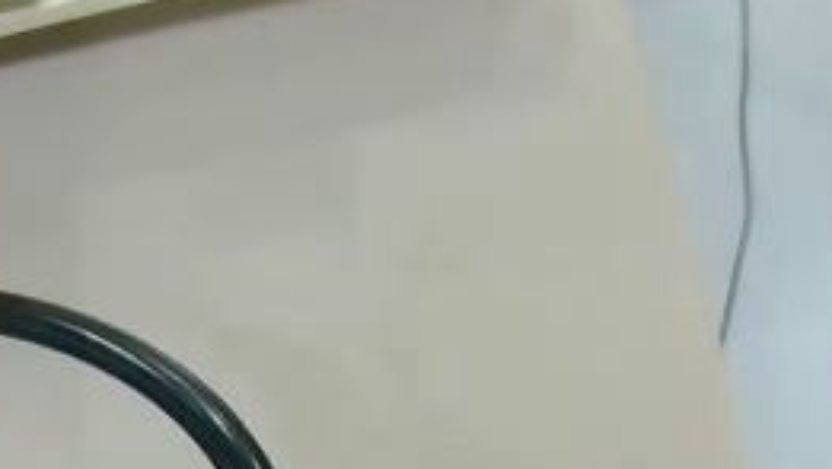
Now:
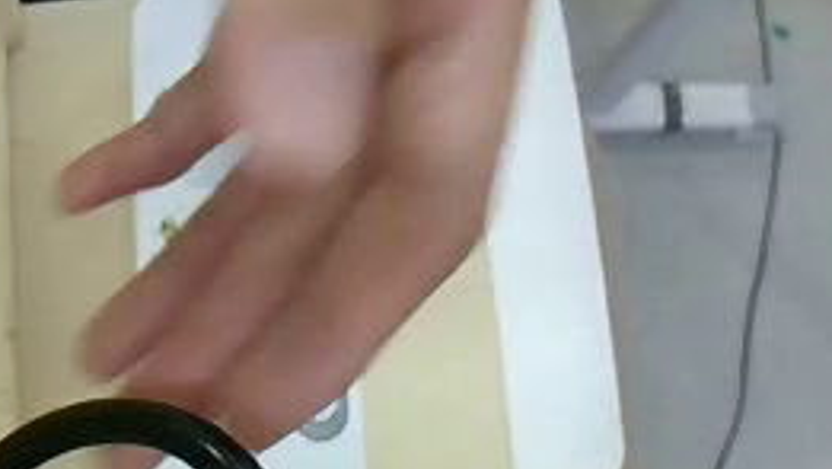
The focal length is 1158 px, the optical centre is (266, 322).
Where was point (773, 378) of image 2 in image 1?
[774, 174]
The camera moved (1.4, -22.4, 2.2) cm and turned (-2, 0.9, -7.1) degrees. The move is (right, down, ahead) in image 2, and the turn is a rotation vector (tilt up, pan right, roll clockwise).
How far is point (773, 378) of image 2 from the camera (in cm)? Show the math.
Match in image 1: (774, 174)
Lens distortion: too large to triangulate
Estimated depth ≈ 134.0 cm
